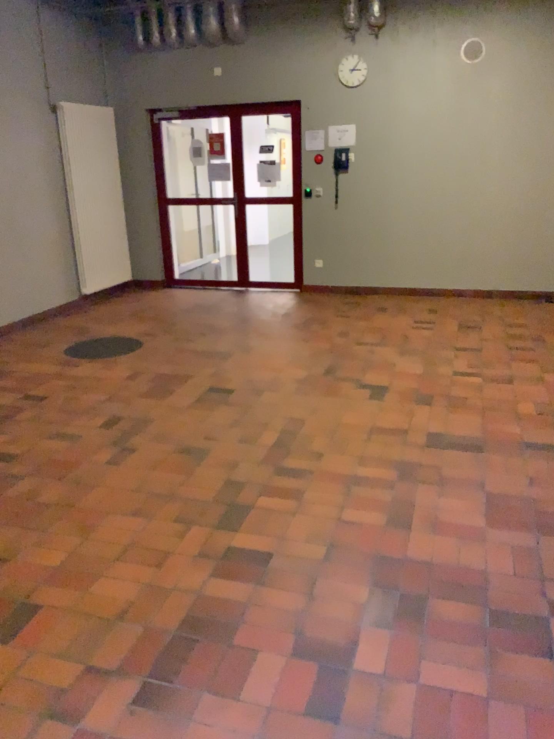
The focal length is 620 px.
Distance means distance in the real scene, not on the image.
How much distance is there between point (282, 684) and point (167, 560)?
77 cm

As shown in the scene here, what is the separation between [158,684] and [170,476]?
1327 mm

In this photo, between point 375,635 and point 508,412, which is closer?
point 375,635

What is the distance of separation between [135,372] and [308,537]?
2483mm

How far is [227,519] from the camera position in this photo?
275cm

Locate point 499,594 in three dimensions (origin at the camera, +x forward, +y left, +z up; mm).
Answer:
(2225, -804, -839)

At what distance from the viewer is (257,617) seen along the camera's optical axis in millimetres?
2148

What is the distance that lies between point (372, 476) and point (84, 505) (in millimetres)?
1401

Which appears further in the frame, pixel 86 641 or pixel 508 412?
pixel 508 412

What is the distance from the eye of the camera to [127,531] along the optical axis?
2674 mm

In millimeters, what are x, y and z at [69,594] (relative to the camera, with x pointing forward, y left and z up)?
(2283, 762, -861)

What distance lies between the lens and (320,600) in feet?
7.31

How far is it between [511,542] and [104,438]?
2246 mm

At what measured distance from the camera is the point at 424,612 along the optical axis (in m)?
2.15

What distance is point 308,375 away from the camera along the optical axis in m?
4.55

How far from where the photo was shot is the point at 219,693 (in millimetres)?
1854

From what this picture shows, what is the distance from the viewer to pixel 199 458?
3.32 m

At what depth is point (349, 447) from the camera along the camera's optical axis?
3.42 m

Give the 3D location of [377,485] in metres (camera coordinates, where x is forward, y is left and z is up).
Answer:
(3.01, -0.50, -0.60)

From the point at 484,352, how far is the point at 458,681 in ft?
11.1
